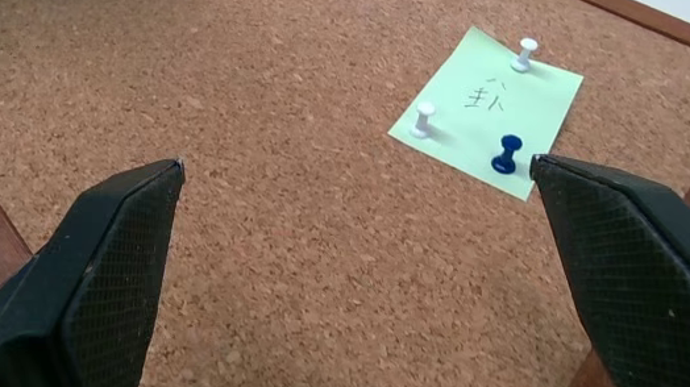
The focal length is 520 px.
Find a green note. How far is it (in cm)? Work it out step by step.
Position in the image: (485, 100)
Endpoints: (429, 80), (553, 138)
Span in the image = √((553 - 429)² + (138 - 80)²) = 137 px
Actual span ≈ 5.0 cm
Depth = focal length × actual span / span in the image = 520 × 5.0 / 137 = 19.0 cm
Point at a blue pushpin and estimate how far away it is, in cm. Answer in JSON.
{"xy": [502, 163], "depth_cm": 17.3}
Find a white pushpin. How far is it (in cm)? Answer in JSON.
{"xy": [519, 62], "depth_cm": 21.1}
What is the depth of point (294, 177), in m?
0.166
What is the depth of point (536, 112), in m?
0.193
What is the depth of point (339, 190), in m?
0.164
